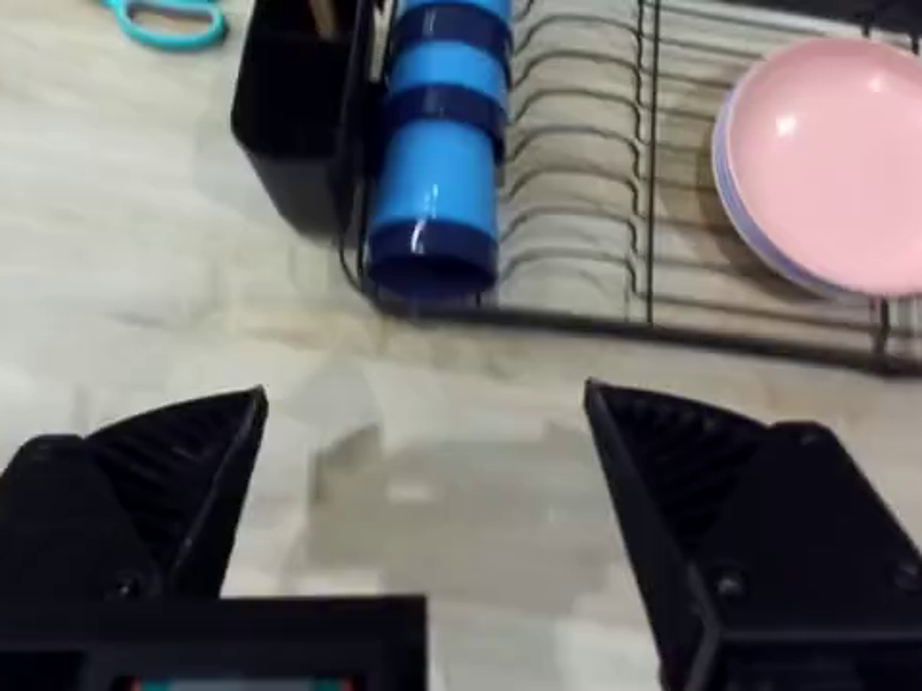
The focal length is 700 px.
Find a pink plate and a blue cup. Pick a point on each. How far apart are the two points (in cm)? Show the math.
Pink plate: at (861, 152), depth ≈ 46.0 cm
Blue cup: at (431, 250), depth ≈ 36.2 cm
Offset in the image plane ≈ 29.4 cm
Depth offset = 46.0 - 36.2 = 9.8 cm
Total distance = sqrt(offset in the image plane^2 + depth offset^2) = sqrt(29.4^2 + 9.8^2) = 31.0 cm
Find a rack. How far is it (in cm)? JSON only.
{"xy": [630, 265], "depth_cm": 47.0}
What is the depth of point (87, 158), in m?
0.459
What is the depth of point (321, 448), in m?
0.428
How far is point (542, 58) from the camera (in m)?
0.500
